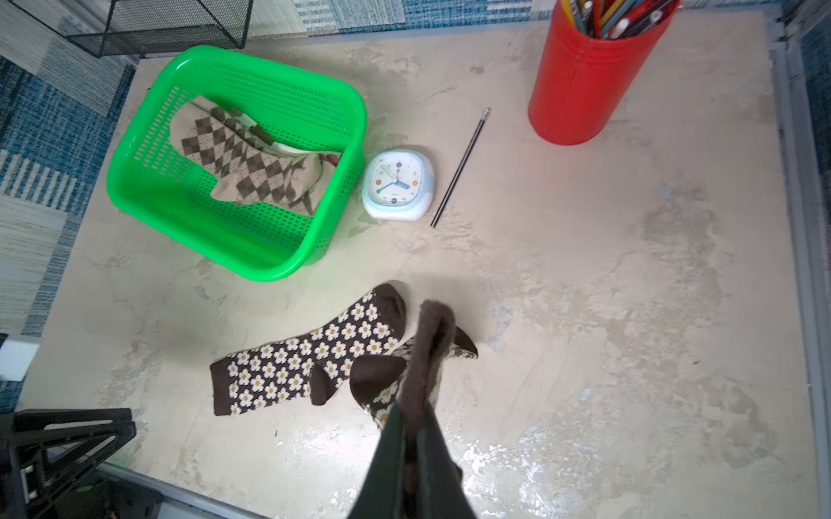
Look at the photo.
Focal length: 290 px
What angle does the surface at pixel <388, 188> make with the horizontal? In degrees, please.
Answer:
about 2°
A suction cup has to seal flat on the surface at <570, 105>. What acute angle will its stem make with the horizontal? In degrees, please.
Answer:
about 2°
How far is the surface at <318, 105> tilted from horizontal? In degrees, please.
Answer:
about 79°
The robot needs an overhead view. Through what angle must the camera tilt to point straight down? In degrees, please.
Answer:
about 17°
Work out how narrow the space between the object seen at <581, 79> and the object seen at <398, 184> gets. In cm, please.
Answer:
about 15cm
